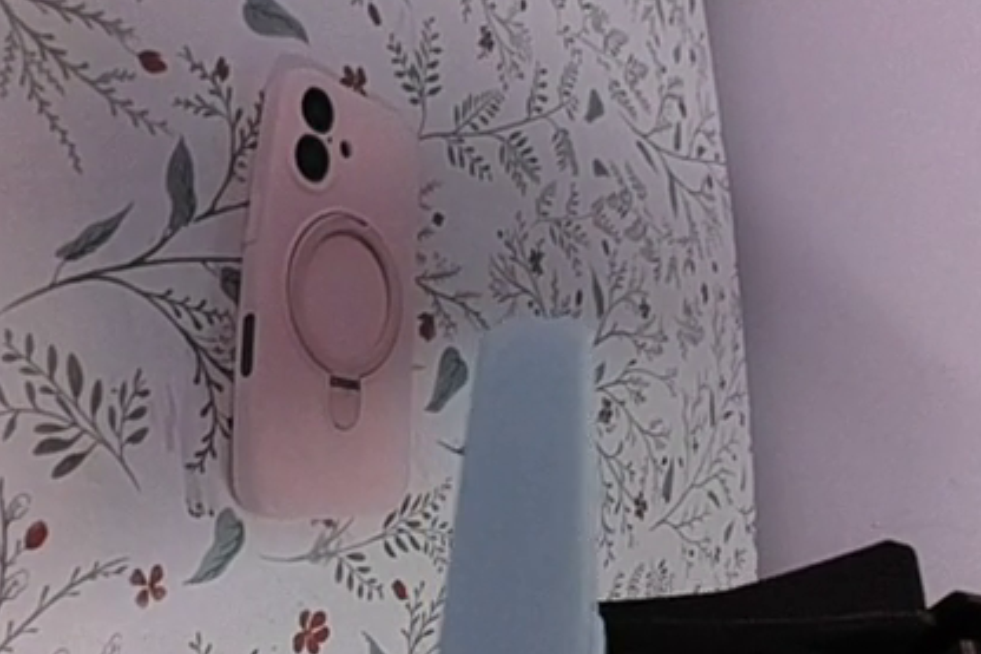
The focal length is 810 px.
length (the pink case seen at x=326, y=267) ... 6 inches
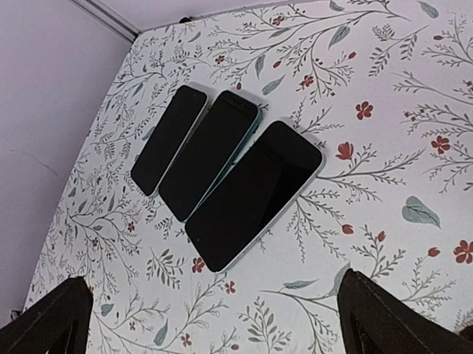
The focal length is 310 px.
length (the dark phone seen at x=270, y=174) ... 6 inches
